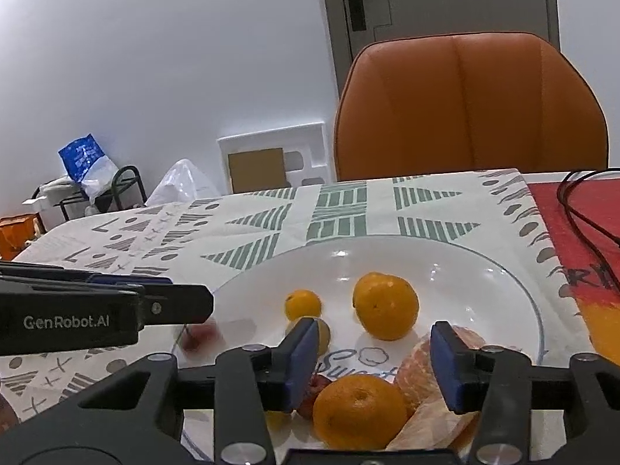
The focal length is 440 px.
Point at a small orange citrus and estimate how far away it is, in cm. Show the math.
Location: (303, 301)
Edge pixels: (284, 307), (321, 301)
Apparent span = √((321 − 284)² + (307 − 301)²) = 37 px
Physical span ≈ 2.4 cm
Depth = focal length × physical span ÷ apparent span = 440 × 2.4 ÷ 37 = 28.5 cm
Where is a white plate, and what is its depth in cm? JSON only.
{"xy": [465, 288], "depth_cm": 27.2}
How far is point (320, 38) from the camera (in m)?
1.573
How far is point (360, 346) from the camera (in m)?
0.267
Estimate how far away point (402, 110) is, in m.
0.719
